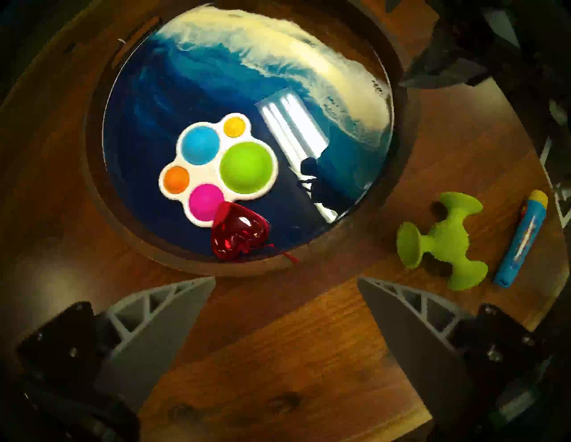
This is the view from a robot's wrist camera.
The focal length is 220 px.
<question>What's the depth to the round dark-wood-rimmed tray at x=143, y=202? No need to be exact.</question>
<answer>I'd estimate 25 cm.</answer>
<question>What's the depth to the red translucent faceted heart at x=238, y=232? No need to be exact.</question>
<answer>I'd estimate 23 cm.</answer>
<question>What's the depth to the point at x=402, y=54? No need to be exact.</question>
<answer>I'd estimate 22 cm.</answer>
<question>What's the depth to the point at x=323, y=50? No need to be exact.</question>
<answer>I'd estimate 26 cm.</answer>
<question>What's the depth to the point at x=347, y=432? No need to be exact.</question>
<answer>I'd estimate 24 cm.</answer>
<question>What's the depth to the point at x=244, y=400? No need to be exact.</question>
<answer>I'd estimate 25 cm.</answer>
